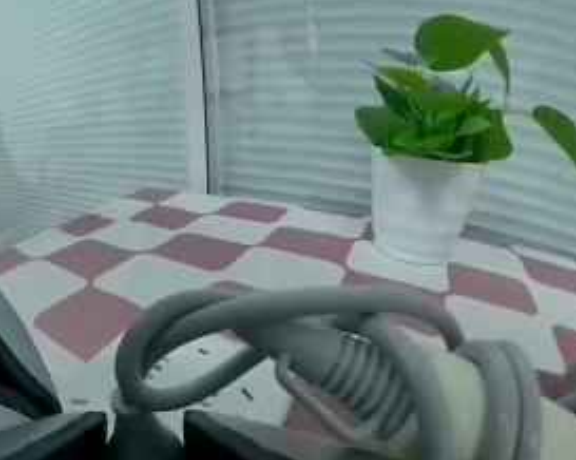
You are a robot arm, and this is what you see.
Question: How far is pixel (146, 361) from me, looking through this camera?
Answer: 0.079 m, roughly.

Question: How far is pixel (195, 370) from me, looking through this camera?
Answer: 0.132 m, roughly.

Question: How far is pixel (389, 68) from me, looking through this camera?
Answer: 0.294 m, roughly.

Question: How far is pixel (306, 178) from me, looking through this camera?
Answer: 0.509 m, roughly.

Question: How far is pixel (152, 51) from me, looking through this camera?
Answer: 0.482 m, roughly.

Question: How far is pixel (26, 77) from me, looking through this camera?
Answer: 0.563 m, roughly.

